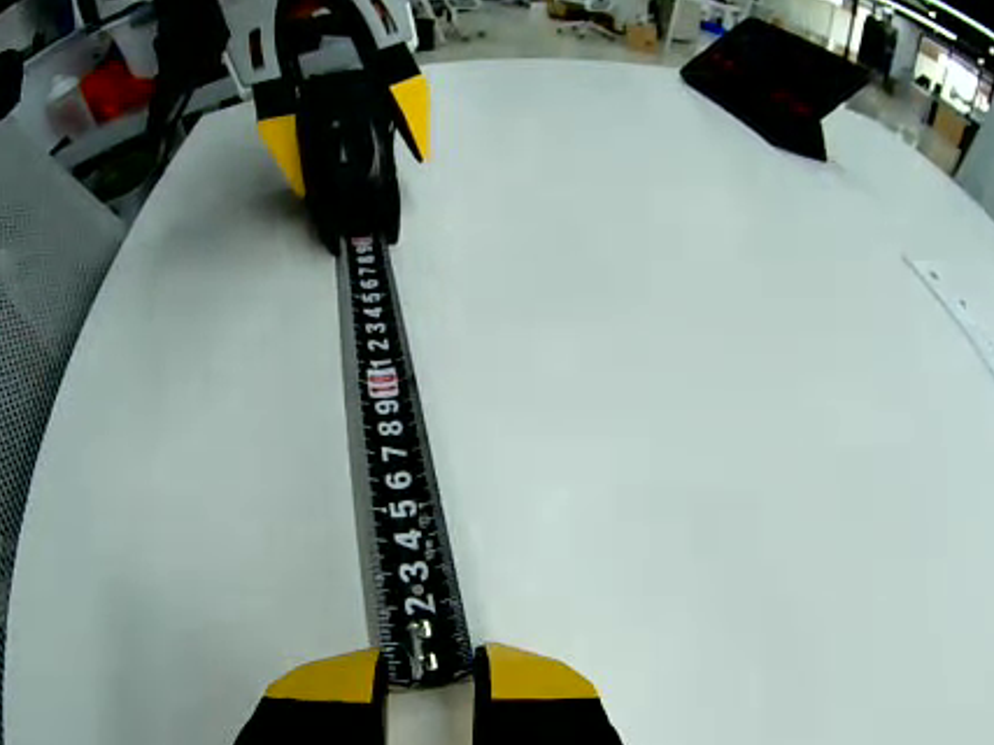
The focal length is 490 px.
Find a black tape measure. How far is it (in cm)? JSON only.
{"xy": [422, 639], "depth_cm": 11.8}
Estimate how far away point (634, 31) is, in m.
3.069
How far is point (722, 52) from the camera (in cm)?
40.5
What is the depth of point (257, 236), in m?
0.266
